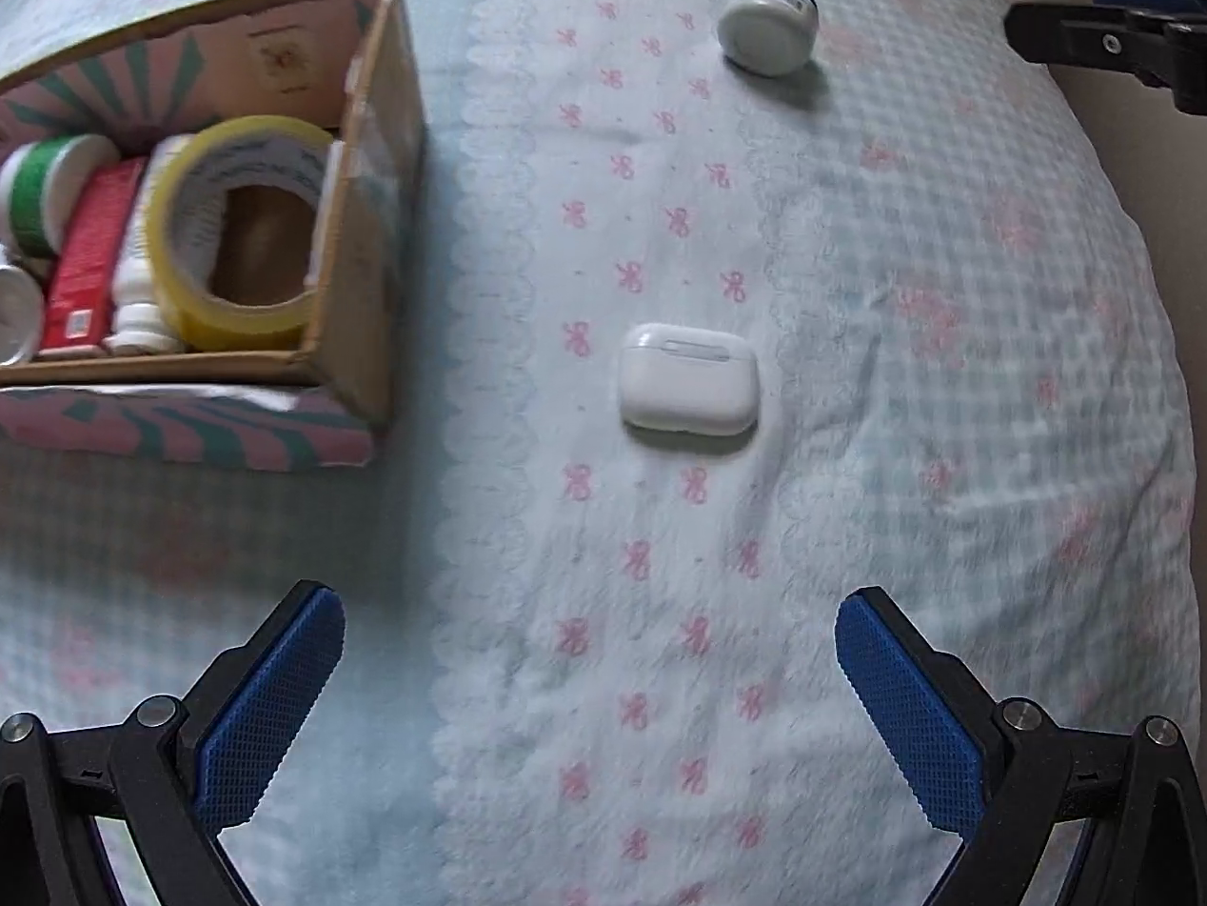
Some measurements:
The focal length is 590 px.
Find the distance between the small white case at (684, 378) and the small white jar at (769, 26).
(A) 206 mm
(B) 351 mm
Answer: A
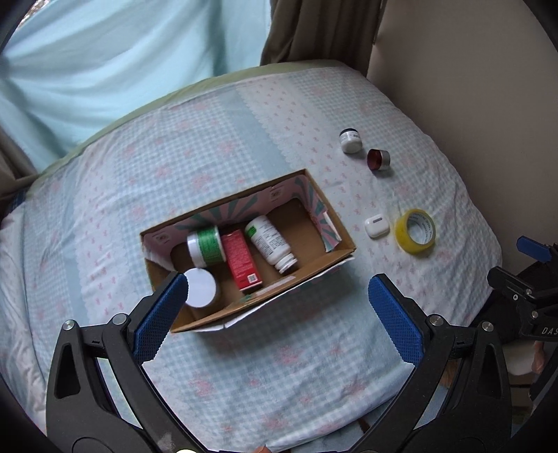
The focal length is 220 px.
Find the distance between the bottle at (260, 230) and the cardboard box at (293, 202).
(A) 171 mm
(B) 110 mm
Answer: B
